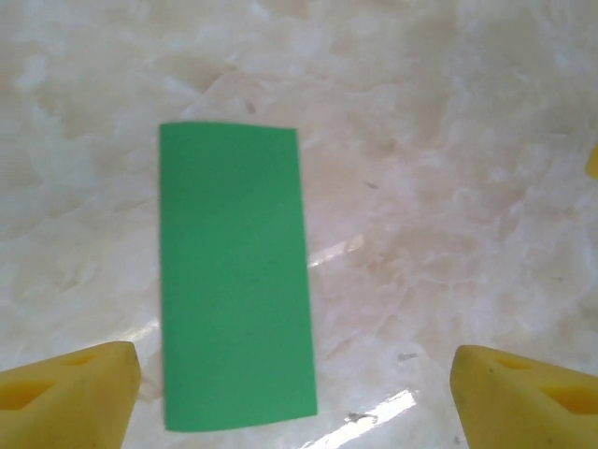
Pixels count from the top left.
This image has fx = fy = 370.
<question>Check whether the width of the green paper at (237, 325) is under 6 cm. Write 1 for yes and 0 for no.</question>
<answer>0</answer>
